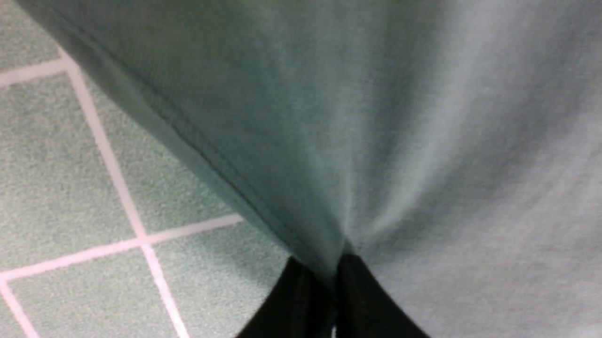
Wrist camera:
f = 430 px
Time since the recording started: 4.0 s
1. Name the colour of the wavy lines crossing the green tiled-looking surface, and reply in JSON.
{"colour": "pale pinkish white", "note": "the lines are straight, not wavy"}
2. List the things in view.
cloth, grid-lined surface, dark gripper fingers
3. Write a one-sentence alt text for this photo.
A dark gripper at the bottom edge meets a folded grey-green cloth lying over a surface with a pale grid.
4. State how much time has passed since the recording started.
4.0 s
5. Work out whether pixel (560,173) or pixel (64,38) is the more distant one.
pixel (560,173)
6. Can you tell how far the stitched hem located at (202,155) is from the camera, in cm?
11
